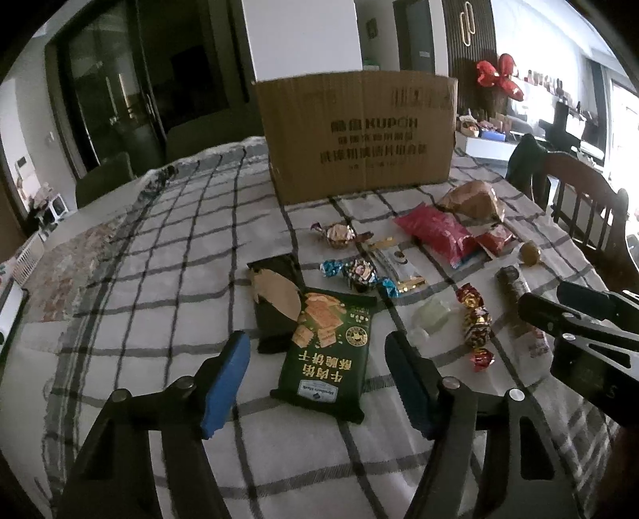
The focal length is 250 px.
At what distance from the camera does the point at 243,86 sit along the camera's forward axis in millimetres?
1082

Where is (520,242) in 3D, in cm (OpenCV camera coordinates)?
(21.5, -3.1, 19.2)

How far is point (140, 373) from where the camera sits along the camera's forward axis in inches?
5.74

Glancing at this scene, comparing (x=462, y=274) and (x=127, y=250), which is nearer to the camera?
(x=462, y=274)

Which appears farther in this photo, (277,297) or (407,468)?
(277,297)

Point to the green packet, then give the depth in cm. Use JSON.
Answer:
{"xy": [328, 351], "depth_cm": 13.5}

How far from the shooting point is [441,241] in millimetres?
188

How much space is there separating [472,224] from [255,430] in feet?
0.87

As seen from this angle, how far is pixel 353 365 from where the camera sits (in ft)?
0.43

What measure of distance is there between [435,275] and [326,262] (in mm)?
90

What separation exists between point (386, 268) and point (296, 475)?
158mm

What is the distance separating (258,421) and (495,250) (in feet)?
0.75

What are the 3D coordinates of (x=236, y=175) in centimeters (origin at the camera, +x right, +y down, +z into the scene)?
(-14.2, -17.1, 39.6)

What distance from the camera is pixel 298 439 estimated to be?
0.11 m

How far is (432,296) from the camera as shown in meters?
0.17

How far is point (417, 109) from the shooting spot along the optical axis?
0.21m

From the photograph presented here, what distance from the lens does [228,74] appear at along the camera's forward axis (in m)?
1.05

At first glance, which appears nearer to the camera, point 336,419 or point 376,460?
point 376,460
